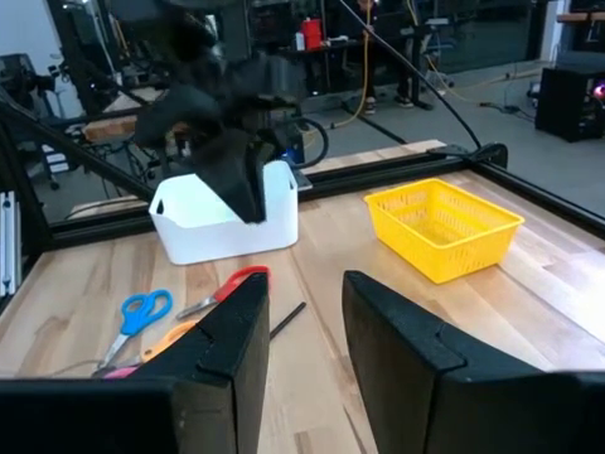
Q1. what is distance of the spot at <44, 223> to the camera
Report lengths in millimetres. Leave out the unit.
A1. 607

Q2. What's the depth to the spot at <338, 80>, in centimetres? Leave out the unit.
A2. 395.2

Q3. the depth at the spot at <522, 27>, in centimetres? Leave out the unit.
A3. 498.7

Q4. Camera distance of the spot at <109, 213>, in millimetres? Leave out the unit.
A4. 680

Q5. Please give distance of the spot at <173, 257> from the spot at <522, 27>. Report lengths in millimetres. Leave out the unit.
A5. 5762

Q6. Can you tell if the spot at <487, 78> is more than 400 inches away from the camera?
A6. no

